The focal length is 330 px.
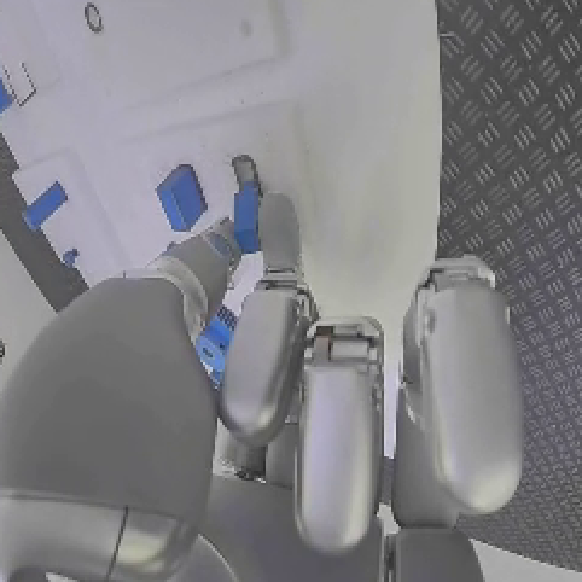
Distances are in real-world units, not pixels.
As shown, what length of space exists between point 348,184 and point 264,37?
52 millimetres

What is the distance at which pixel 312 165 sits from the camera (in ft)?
0.407

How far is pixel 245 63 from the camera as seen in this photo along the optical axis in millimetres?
105

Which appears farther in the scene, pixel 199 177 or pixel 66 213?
pixel 66 213

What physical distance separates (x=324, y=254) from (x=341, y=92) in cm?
6.2

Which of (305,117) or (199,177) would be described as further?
(199,177)

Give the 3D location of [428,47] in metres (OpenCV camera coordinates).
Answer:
(0.043, -0.056, 0.085)

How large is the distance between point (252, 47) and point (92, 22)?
0.275 feet

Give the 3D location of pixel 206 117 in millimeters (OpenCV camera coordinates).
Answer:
(-33, -58, 126)

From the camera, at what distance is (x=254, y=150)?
0.412 feet

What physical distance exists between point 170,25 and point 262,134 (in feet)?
0.161

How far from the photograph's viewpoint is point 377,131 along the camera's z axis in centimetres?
10.6

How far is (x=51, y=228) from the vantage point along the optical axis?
0.866 ft

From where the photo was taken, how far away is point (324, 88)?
0.339ft

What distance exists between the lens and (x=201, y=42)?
10.4cm

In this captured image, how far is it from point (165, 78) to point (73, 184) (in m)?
0.132

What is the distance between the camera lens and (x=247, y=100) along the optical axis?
11.6cm

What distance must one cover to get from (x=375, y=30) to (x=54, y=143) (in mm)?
231

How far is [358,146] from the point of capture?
0.112m

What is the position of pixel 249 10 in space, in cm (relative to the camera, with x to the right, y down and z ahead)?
(-1.0, -7.2, 9.1)

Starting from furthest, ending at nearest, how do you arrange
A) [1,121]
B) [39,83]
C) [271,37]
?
[1,121] → [39,83] → [271,37]

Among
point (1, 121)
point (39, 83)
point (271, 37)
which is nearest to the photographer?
point (271, 37)
